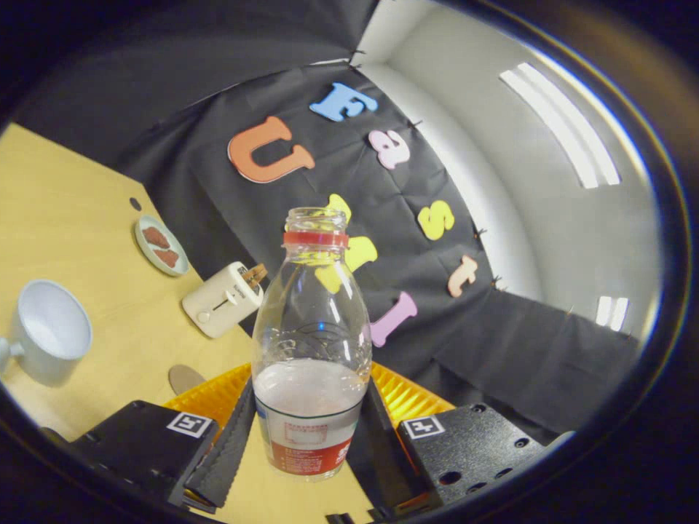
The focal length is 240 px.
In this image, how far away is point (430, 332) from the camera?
120.1 cm

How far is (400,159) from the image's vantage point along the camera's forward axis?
42.88 inches

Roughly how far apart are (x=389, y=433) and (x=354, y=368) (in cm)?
3.9

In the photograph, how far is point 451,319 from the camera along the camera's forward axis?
1.271 metres

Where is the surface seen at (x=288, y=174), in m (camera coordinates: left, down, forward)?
(0.222, -0.391, 0.841)

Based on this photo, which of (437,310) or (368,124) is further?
(437,310)

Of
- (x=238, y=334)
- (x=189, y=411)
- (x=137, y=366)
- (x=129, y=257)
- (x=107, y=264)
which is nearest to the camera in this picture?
(x=189, y=411)

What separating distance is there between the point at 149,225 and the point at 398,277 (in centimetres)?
99.8

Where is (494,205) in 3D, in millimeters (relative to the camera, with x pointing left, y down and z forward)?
(-1113, -486, 1511)

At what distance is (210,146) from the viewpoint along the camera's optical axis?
27.13 inches

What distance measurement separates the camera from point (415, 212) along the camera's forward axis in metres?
1.137

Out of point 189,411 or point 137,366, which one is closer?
point 189,411

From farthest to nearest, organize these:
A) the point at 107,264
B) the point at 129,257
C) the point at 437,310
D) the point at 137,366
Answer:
the point at 437,310 → the point at 129,257 → the point at 107,264 → the point at 137,366

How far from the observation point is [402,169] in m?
1.100

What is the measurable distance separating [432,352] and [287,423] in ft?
4.395

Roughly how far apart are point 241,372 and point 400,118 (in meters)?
1.459

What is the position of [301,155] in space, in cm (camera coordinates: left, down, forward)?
(17.5, -49.8, 86.4)

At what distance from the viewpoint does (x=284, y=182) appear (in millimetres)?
834

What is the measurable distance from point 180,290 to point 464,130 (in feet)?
6.716

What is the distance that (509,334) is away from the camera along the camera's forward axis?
1.076 metres

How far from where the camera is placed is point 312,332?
94 mm

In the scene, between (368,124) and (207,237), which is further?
(368,124)

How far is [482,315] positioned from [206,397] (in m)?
1.556
